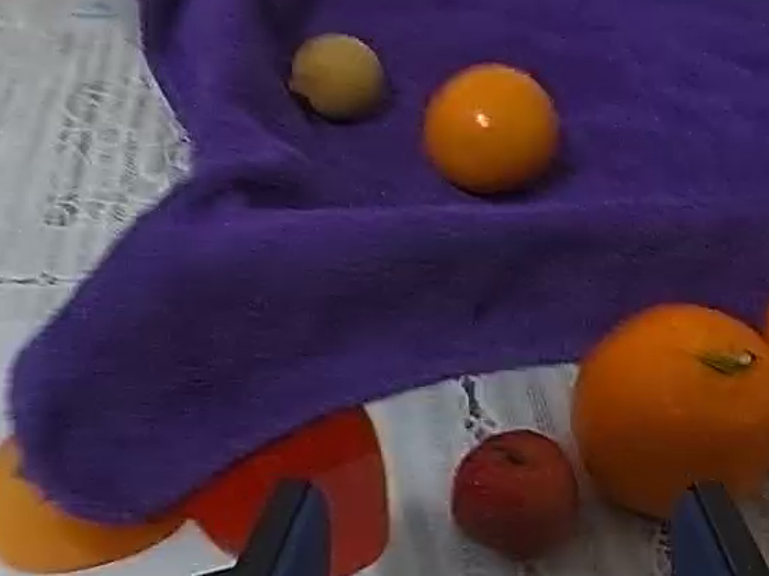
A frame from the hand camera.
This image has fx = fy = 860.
Is the small red apple at (511, 483)'s pixel column index in the image higher than the orange at (680, 395)'s?
A) yes
B) no
-> B) no
Using a depth slice that isolates whichever of the yellow-green fruit at (333, 74) and the small red apple at (511, 483) is nearer, would the slice exclude the small red apple at (511, 483)?
A) no
B) yes
-> A) no
In a nearest-first ordering of the yellow-green fruit at (333, 74) and the small red apple at (511, 483) by distance from the camera, would placing the small red apple at (511, 483) first be wrong or correct?
A) correct
B) wrong
-> A) correct
After a horizontal flip of the image, would the yellow-green fruit at (333, 74) sit on the right side of the small red apple at (511, 483)?
A) yes
B) no
-> A) yes
From the middle of the image, which direction, right or left, should a sideways sweep go so that it reaches the border having never met the orange at (680, 395)?
A) right
B) left
-> B) left
Counting pixel rows from the top of the image, which of the small red apple at (511, 483) or the orange at (680, 395) has the higher row index?
A) the orange
B) the small red apple
-> B) the small red apple
